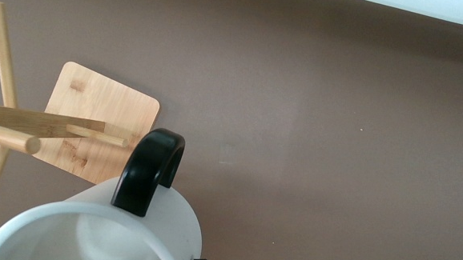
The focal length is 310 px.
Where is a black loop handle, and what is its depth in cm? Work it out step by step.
Location: (154, 161)
Endpoints: (131, 213), (168, 130)
Apparent span = sqrt((168 - 131)^2 + (213 - 130)^2) = 91 px
Physical span: about 4.5 cm
Distance = focal length * physical span / apparent span = 310 * 4.5 / 91 = 15.3 cm
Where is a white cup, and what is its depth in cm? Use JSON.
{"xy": [63, 256], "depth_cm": 19.0}
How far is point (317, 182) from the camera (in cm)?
49.7
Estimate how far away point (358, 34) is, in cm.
48.2
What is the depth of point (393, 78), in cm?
48.7
